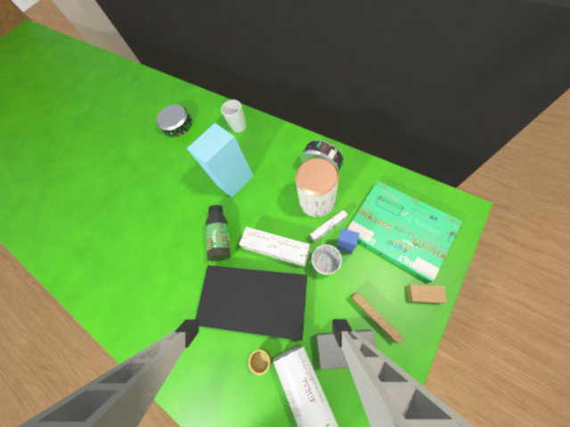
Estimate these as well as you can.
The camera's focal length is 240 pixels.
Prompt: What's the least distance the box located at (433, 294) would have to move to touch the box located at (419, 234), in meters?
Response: 0.006 m.

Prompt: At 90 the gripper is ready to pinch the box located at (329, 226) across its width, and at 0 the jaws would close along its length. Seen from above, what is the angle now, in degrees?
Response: 35 deg.

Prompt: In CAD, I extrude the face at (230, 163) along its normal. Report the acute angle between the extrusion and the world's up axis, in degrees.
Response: 90 deg.

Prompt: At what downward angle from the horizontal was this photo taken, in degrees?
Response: 67 deg.

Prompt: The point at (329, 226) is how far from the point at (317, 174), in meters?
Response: 0.107 m.

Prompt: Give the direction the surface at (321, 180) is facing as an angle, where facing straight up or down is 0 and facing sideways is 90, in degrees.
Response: 0 deg.

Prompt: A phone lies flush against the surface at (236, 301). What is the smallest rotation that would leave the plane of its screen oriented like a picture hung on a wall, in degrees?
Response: 90 deg.

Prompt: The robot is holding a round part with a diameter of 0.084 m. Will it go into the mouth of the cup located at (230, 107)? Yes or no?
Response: No.

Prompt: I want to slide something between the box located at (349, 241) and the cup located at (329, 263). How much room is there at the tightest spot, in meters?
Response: 0.008 m.

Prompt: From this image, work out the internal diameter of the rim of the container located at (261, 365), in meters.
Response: 0.031 m.

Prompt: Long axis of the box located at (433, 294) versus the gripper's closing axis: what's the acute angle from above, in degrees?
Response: 4 deg.

